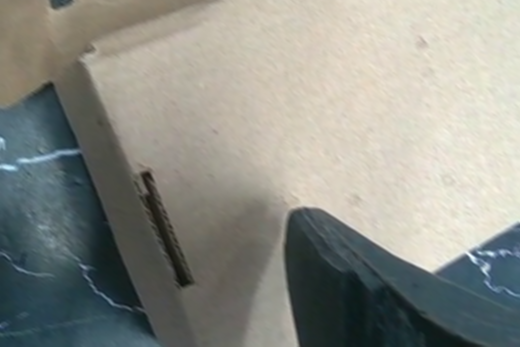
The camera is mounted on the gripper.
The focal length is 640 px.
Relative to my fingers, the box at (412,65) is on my right.
